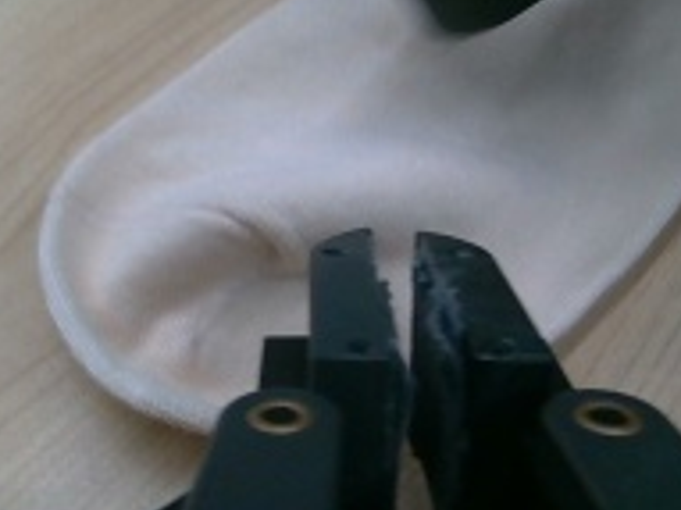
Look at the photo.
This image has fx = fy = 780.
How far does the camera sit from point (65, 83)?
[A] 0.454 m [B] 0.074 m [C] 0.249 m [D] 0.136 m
D

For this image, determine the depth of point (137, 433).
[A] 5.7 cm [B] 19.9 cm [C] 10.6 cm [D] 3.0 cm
C

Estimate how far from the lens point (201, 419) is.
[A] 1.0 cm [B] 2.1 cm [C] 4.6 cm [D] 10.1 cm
D

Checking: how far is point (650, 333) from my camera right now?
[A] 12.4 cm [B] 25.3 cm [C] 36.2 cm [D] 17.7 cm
A

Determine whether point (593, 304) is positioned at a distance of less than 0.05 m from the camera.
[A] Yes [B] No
B

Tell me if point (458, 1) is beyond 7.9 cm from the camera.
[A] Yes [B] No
A

